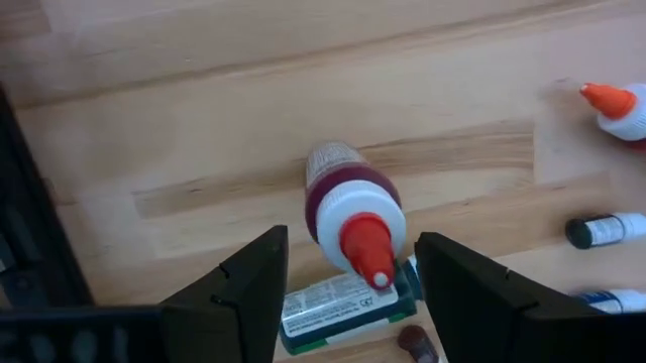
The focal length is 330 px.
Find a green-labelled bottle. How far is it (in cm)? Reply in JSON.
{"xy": [338, 305], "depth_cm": 17.4}
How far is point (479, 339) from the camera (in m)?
0.07
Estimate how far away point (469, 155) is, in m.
0.19
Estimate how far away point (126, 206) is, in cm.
18.6
